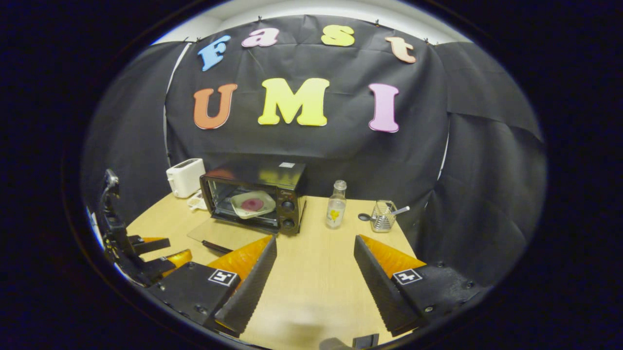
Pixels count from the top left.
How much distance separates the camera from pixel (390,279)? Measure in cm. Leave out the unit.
7
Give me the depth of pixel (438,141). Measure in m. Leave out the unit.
0.65
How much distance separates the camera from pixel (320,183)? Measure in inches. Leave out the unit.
33
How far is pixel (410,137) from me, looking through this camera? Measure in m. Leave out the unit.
0.69
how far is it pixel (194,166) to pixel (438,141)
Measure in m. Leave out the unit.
1.36
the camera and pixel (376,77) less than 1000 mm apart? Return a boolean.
True
